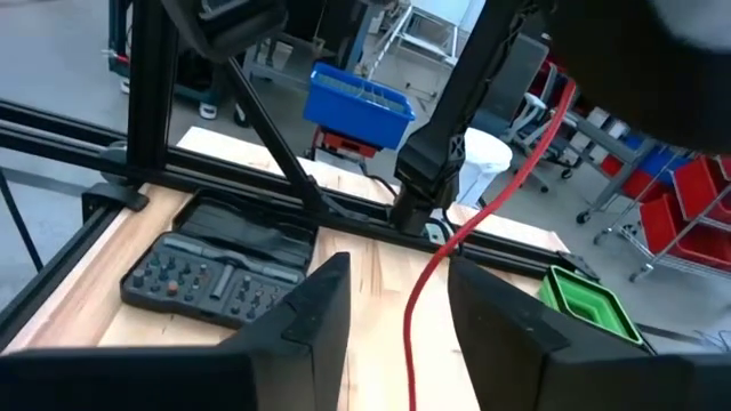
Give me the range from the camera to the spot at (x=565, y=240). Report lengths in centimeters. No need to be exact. The spot at (x=565, y=240) sits about 278cm away.
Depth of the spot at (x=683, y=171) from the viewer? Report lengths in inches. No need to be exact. Roughly 101in from the viewpoint.
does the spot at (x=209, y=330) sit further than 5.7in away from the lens Yes.
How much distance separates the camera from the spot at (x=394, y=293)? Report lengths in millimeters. Looks like 463mm.
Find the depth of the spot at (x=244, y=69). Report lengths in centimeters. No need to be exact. It's about 220cm away.
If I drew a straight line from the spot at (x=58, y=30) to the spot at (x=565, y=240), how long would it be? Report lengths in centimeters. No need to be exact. About 389cm, straight-line.
